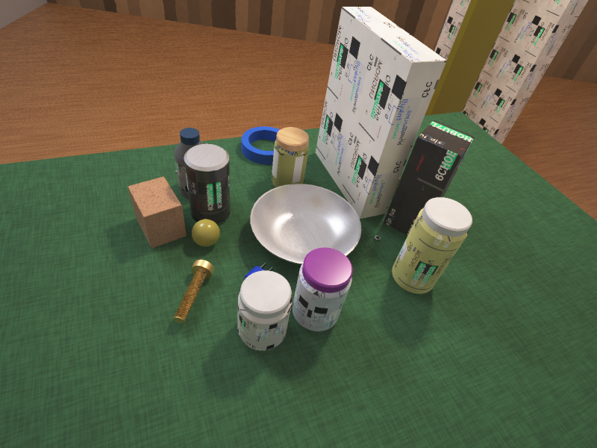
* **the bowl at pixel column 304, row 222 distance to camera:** 65 cm
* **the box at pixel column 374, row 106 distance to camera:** 57 cm
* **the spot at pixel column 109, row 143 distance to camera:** 210 cm
